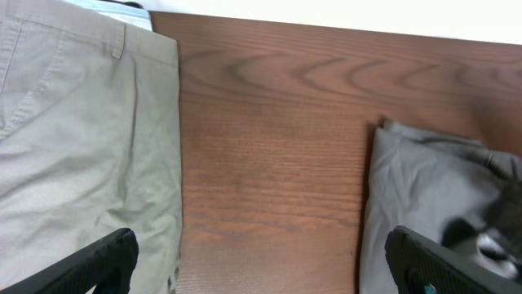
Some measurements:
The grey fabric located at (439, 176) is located 17.1 in from the end effector's fingertips.
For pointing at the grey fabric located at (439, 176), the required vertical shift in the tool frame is down.
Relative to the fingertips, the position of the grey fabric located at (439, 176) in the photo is higher.
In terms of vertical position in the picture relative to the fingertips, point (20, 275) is further down.
